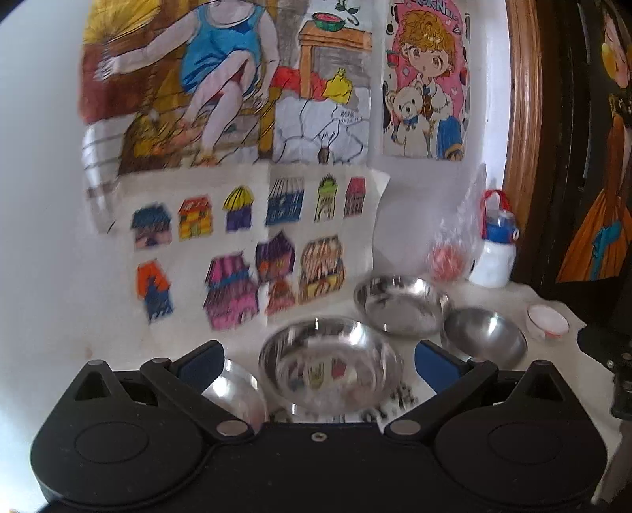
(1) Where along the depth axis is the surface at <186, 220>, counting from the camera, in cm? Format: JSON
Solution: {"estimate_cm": 31.2}
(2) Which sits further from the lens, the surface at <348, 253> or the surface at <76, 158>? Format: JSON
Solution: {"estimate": "surface at <348, 253>"}
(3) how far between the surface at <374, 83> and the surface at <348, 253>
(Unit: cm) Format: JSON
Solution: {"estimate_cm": 27.0}
